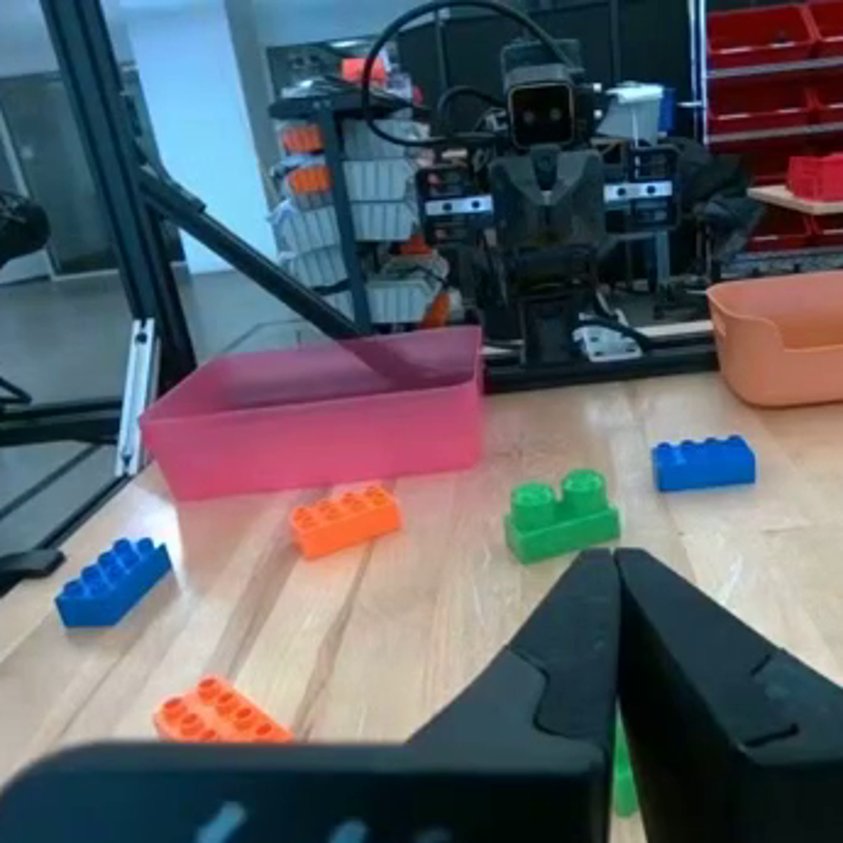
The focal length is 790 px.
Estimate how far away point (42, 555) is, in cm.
50.9
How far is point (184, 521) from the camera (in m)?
0.549
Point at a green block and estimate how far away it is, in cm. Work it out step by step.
Location: (555, 526)
Edge pixels: (506, 529), (607, 501)
Size in the image = √((607 − 506)² + (529 − 501)²) = 105 px
True size ≈ 6.0 cm
Depth = focal length × true size / size in the image = 790 × 6.0 / 105 = 45.1 cm
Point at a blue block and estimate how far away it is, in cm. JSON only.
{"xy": [108, 587], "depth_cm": 43.3}
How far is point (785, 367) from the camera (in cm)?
60.9
